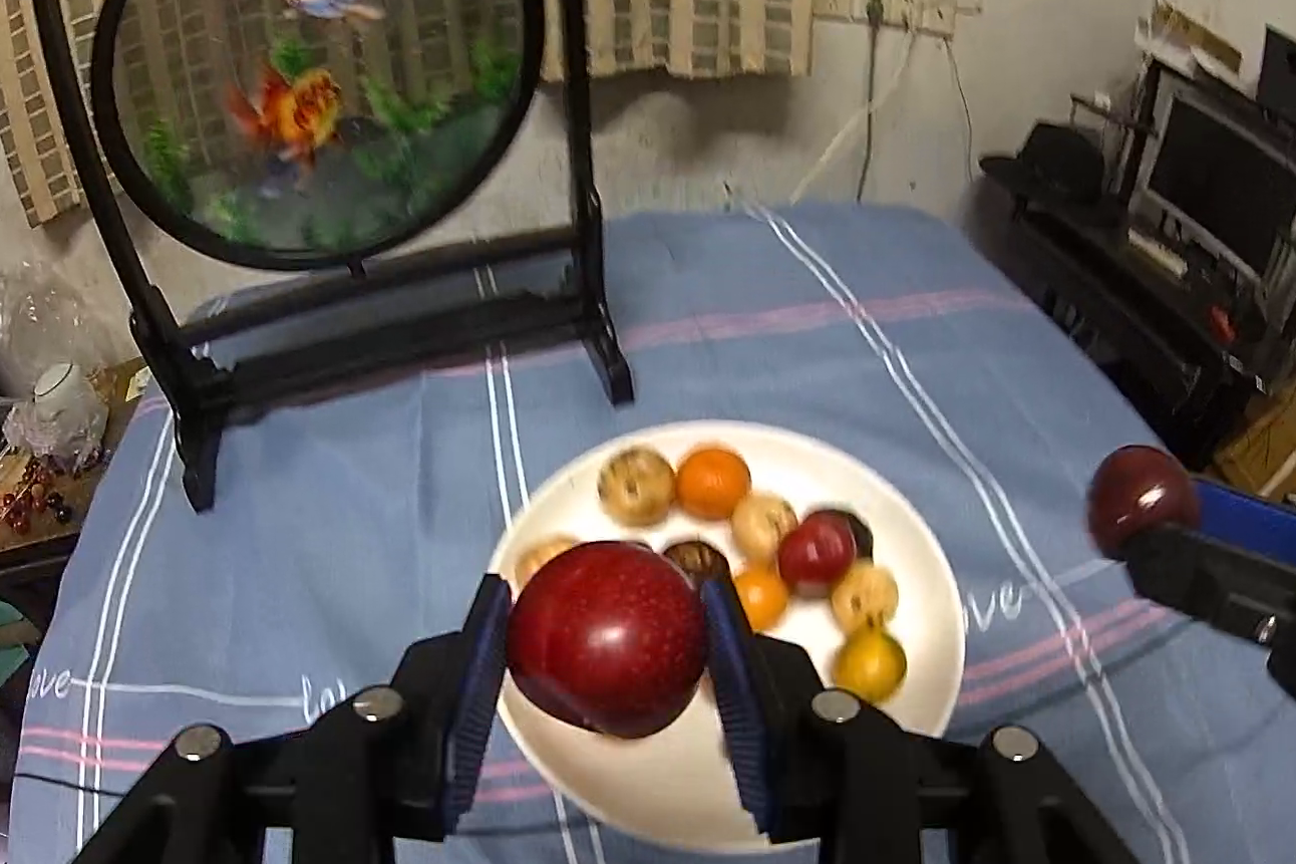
Query: How wide is the large red plum, so I know how far to open the claw?
(a) 0.061 m
(b) 0.100 m
(c) 0.037 m
(d) 0.166 m
Result: (c)
Query: Tell which is farther away: the white plate or the blue striped tablecloth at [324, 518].
(a) the blue striped tablecloth
(b) the white plate
Result: (a)
Query: Tell me how far into the scene the large red plum sits, measured from the camera.
(a) 0.063 m
(b) 0.040 m
(c) 0.100 m
(d) 0.025 m
Result: (c)
